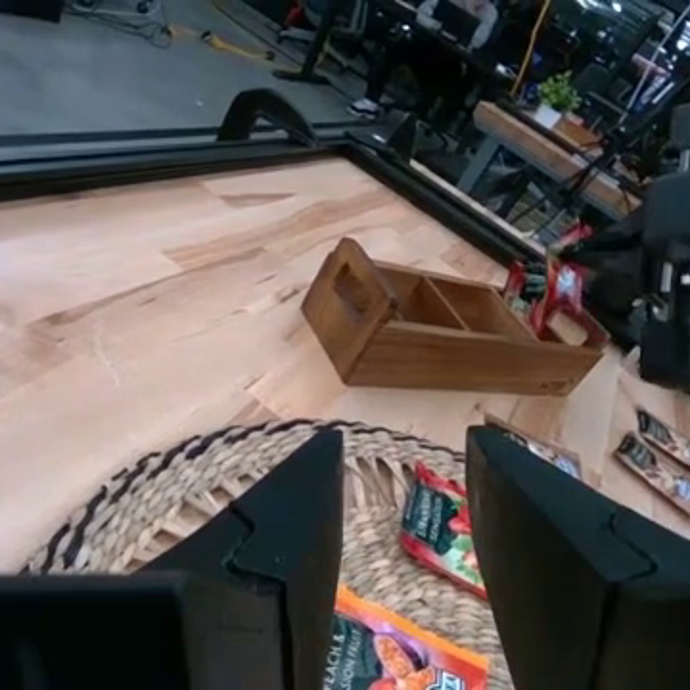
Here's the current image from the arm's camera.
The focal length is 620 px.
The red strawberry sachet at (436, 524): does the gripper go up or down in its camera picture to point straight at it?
down
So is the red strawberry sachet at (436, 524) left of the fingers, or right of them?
right
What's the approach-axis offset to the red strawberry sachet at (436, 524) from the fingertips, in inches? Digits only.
6.6
